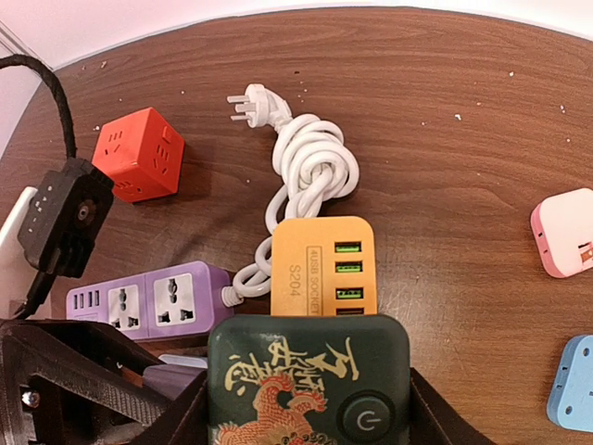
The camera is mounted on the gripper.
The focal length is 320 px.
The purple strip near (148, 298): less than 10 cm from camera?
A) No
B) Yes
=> A
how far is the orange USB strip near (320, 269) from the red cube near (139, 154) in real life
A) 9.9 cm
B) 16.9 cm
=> B
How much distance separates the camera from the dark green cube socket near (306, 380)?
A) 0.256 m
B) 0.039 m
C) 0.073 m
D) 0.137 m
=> C
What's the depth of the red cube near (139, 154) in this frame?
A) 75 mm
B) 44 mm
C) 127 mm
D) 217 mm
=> D
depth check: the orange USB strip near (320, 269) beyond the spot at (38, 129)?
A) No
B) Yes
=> A
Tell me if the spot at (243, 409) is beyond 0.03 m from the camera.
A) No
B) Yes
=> B
